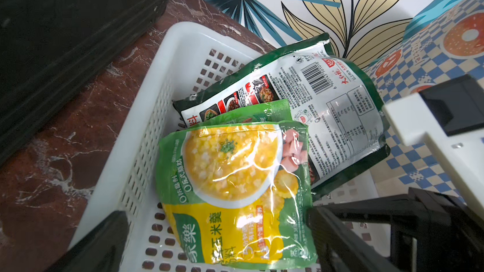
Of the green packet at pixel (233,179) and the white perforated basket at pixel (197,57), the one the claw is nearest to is the green packet.
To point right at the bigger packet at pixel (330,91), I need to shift 12.1cm right and 0.7cm up.
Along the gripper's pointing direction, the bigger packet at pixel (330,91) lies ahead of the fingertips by 13.3cm.
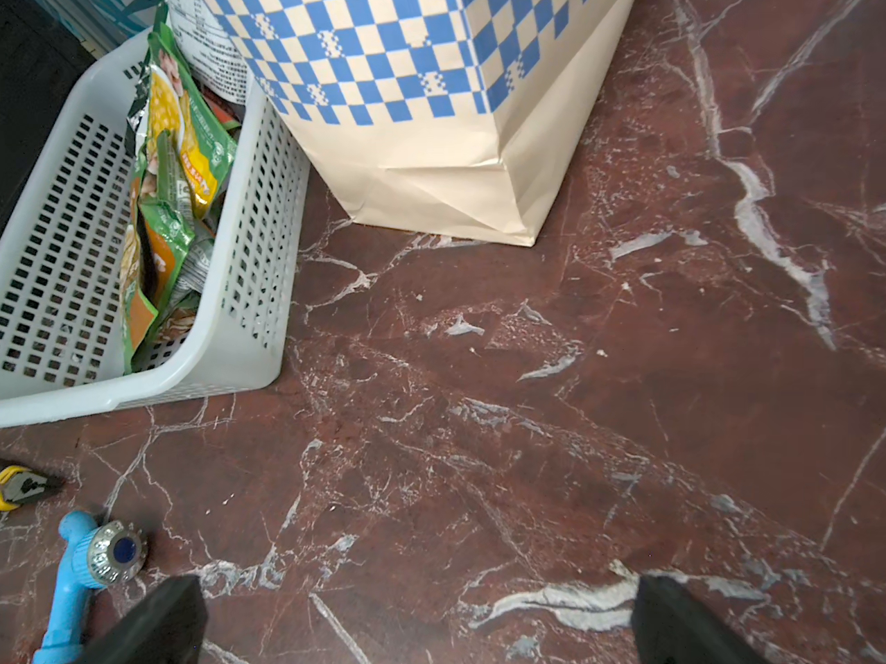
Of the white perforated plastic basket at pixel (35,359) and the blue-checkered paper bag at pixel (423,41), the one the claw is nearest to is the blue-checkered paper bag.
